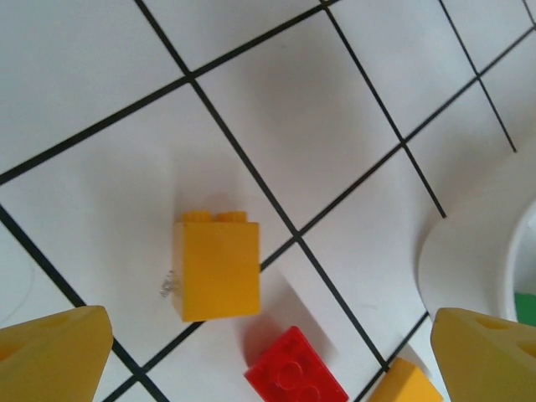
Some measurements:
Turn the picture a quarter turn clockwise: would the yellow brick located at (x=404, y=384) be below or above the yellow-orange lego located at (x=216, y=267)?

Below

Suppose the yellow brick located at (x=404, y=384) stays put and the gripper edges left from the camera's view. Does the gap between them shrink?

No

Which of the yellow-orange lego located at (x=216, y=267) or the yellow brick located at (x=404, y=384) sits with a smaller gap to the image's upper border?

The yellow-orange lego

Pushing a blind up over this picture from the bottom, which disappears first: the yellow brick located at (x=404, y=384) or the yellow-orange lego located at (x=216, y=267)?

The yellow brick

